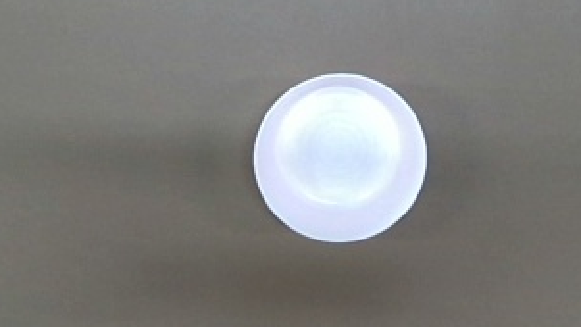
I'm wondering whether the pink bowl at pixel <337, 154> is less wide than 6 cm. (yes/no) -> no
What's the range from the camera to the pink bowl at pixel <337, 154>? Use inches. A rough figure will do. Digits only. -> 22
